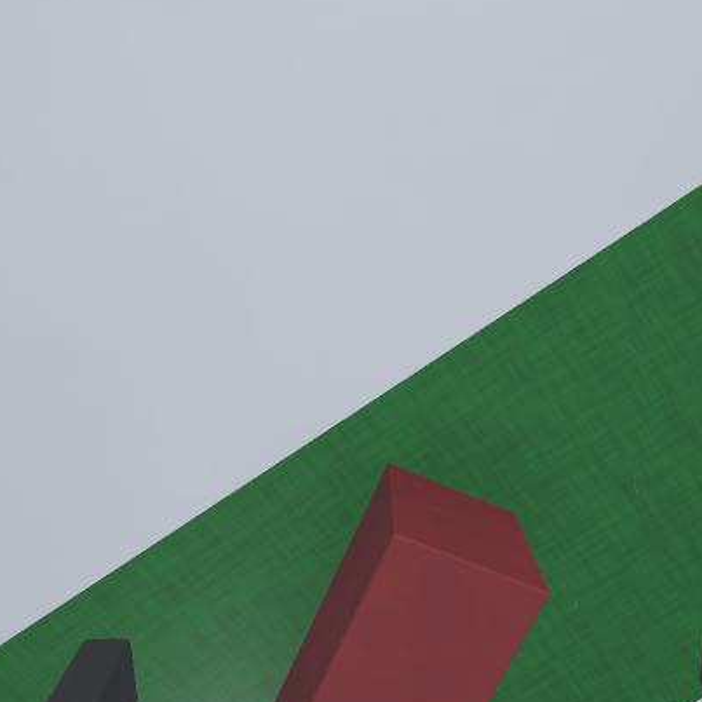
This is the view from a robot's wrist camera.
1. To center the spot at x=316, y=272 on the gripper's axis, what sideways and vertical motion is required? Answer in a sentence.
The move is 2.7 cm to the left and 5.7 cm up.
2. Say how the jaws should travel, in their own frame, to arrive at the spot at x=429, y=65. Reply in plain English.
Estimate: 1.5 cm to the right, 13.2 cm up and 15.3 cm forward.
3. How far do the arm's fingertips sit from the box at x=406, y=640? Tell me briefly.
About 11.9 cm straight-line.
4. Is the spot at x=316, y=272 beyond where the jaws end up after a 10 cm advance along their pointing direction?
Yes
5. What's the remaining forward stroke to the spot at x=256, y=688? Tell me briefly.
Looks like 16.1 cm.
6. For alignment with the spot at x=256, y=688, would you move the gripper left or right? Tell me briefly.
Hmm, left.
